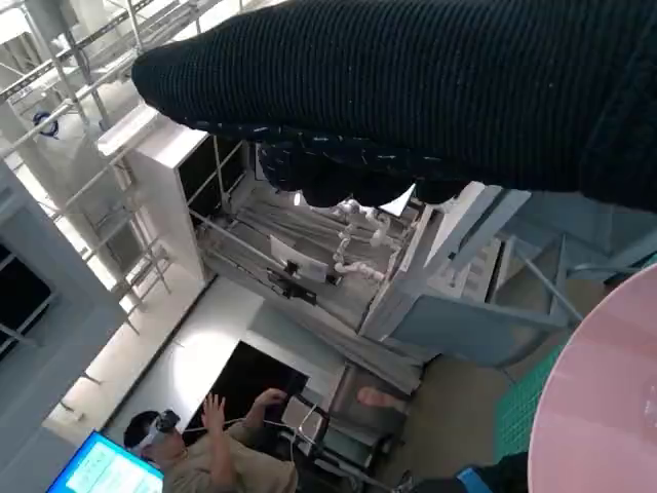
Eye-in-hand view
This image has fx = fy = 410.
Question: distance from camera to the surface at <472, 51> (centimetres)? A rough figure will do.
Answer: I'd estimate 7 cm.

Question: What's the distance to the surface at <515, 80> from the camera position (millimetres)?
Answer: Its depth is about 64 mm.

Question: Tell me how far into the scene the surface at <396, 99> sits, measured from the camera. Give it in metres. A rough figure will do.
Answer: 0.07 m, roughly.

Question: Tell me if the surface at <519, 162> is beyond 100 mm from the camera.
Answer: no

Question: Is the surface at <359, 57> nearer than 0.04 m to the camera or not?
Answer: no

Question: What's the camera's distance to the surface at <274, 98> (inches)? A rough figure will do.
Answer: Estimated at 3 in.

